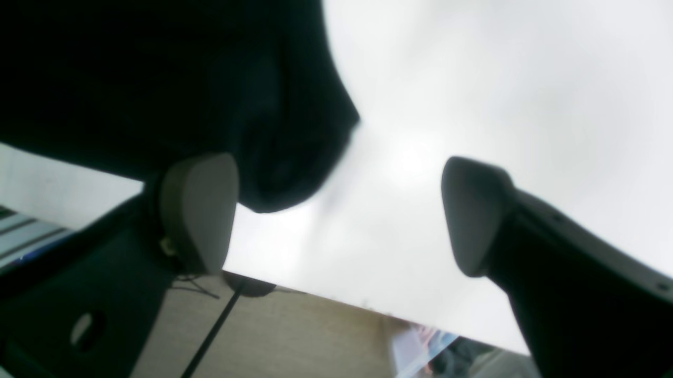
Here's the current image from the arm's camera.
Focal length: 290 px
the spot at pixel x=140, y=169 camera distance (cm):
17.8
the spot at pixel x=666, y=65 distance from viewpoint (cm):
19.8
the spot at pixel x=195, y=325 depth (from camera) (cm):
111.5
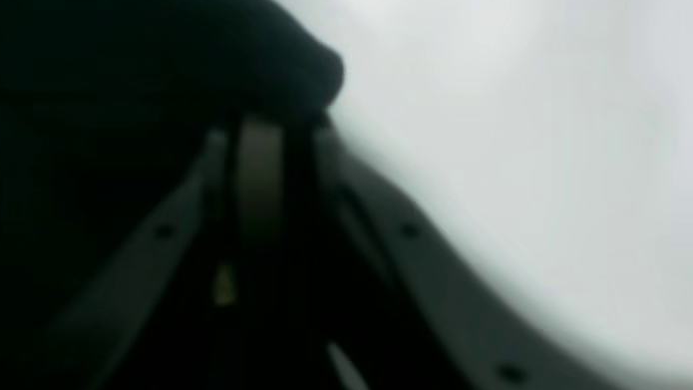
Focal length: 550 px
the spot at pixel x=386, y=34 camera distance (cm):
13.7
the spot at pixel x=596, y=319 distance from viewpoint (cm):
12.4
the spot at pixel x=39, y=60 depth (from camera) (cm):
13.9
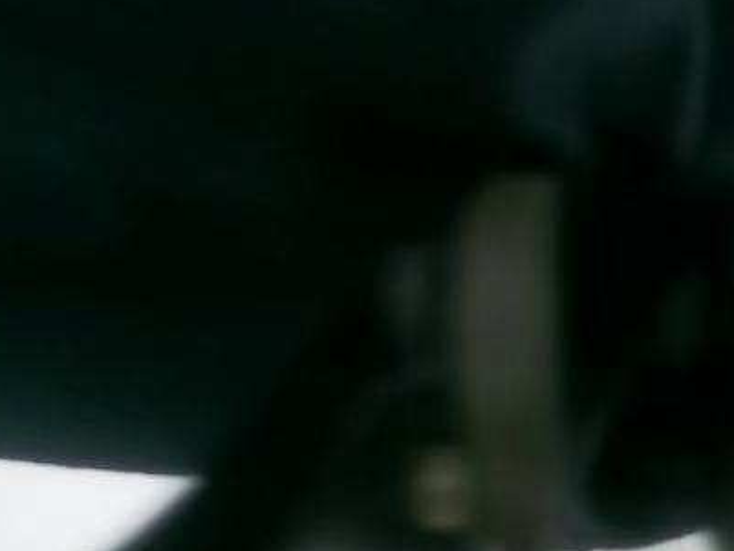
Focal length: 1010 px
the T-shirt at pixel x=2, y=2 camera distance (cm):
14.0
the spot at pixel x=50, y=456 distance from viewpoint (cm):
16.2
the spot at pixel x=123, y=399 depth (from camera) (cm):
15.5
